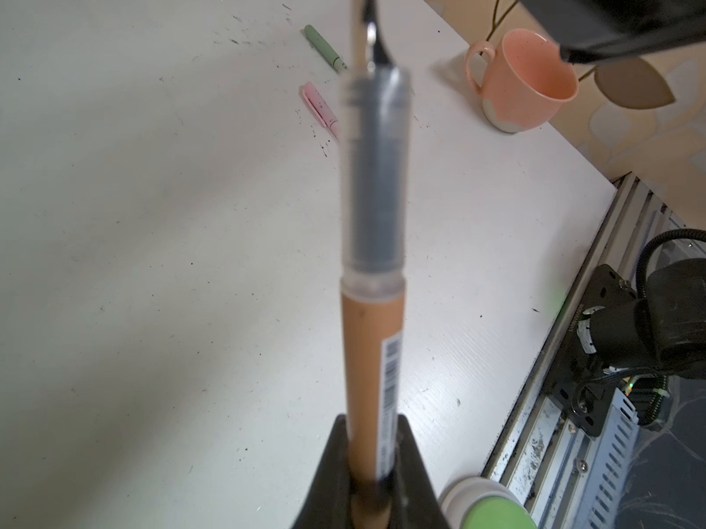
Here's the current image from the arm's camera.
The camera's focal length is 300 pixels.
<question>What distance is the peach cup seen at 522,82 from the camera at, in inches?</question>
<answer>13.3 inches.</answer>
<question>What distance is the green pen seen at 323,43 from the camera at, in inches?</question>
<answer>14.8 inches.</answer>
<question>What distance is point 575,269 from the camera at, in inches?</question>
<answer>14.3 inches.</answer>
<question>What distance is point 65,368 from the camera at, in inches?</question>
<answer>8.8 inches.</answer>
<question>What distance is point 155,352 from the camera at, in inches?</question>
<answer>9.4 inches.</answer>
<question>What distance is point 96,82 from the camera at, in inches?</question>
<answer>11.9 inches.</answer>
